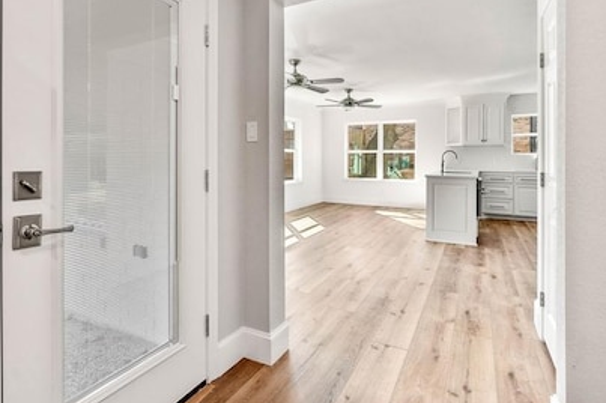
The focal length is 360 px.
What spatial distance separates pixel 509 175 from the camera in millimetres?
7099

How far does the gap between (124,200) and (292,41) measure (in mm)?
2997

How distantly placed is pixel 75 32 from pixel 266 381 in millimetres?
1885

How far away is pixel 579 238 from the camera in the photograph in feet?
4.62

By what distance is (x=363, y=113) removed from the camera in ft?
29.0

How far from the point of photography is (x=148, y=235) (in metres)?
1.67

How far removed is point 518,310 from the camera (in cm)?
297

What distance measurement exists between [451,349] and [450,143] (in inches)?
235

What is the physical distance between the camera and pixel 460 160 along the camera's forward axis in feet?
25.6

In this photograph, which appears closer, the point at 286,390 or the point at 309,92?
the point at 286,390

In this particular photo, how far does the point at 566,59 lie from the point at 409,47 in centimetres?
304

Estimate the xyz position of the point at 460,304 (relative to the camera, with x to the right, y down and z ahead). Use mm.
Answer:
(1317, 830, 3110)

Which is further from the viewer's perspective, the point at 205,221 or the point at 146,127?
the point at 205,221

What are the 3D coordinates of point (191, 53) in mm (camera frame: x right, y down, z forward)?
(-547, -738, 1724)

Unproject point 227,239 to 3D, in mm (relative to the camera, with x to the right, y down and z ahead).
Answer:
(-424, 201, 2114)

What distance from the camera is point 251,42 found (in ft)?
6.81

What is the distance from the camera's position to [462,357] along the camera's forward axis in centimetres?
231

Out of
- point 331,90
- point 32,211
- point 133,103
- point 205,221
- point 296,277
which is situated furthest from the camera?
point 331,90

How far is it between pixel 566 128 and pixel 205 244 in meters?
1.71

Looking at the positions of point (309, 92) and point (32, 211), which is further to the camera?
point (309, 92)

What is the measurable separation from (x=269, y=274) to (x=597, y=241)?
62.0 inches

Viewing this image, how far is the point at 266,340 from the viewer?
2.24 metres

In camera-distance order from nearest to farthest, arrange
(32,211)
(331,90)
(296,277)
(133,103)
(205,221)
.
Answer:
1. (32,211)
2. (133,103)
3. (205,221)
4. (296,277)
5. (331,90)
